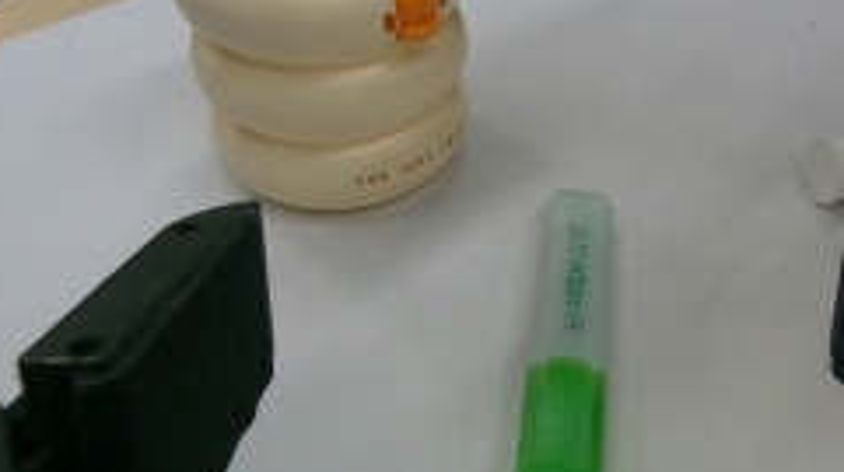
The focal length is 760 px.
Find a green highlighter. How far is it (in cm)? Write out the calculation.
Location: (562, 424)
Endpoints: (534, 349), (603, 353)
Size in pixels = sqrt((603 - 534)**2 + (353 - 349)**2) = 69 px
True size ~ 2.1 cm
Depth = focal length * true size / size in pixels = 760 * 2.1 / 69 = 23.1 cm
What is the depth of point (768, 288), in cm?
27.2
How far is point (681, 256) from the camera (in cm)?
28.3
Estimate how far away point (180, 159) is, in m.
0.32
